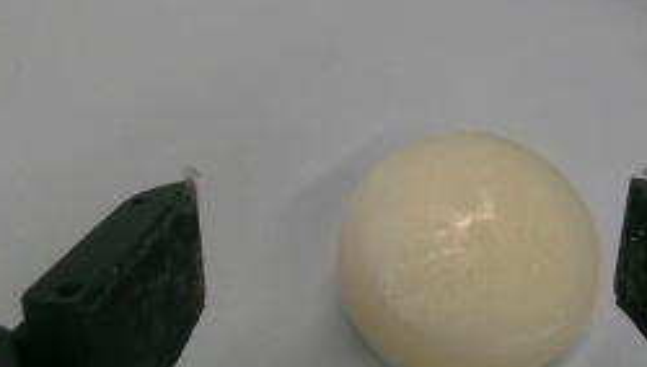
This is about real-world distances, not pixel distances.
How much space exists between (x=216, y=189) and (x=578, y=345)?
118 mm

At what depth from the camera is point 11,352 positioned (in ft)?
0.21

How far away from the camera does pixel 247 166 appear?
187 mm

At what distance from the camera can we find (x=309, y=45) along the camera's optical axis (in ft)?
0.71

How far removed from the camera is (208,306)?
16.2 cm

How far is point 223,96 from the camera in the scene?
203mm

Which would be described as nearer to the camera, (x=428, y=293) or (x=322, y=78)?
(x=428, y=293)

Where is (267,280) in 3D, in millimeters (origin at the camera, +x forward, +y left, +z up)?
(166, 16, -28)

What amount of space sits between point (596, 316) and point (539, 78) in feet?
0.30

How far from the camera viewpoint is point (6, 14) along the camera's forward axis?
0.736ft

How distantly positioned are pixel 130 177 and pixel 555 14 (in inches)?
6.99

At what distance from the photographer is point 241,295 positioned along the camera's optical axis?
0.536 feet

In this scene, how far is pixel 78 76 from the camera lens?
20.8 centimetres

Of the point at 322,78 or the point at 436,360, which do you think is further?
the point at 322,78

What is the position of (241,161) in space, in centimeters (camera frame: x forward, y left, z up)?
(18.8, 2.7, 0.7)

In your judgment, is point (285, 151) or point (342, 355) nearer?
point (342, 355)

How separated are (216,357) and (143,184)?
6.2cm

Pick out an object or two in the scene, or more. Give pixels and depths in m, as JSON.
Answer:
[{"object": "cream ball", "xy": [469, 257], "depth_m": 0.132}]
